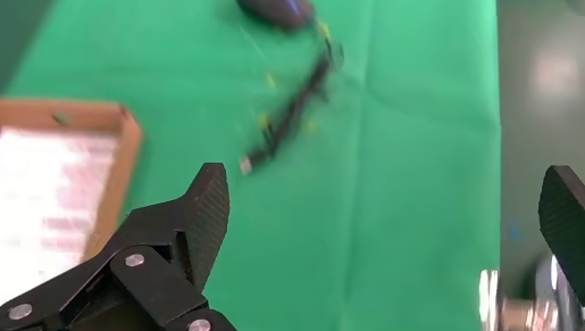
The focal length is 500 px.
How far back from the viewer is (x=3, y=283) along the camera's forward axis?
0.517 m

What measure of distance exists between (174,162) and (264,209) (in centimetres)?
11.8

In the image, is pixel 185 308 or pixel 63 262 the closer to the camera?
pixel 185 308

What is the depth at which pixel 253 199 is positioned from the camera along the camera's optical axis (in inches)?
21.04

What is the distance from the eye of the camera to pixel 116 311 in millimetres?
107

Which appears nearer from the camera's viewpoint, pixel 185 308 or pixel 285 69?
pixel 185 308

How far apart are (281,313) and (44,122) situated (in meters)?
0.340

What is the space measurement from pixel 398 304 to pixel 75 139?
39.2cm

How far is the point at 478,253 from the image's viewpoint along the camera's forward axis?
0.481 m

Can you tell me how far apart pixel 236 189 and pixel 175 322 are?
17.74 inches

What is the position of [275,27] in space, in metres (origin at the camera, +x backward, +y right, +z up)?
(-0.642, -0.020, 0.178)

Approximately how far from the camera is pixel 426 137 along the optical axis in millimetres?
547

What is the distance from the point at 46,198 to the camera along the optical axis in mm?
552

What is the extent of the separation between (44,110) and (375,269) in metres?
0.394

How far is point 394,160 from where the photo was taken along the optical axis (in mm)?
538

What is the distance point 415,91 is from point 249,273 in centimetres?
28.0

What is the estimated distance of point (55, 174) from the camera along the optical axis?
22.15 inches

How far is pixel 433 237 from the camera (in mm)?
494

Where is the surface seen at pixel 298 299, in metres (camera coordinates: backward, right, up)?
(-0.483, 0.007, -0.129)

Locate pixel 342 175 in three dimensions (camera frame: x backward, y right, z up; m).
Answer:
(-0.535, 0.056, -0.011)
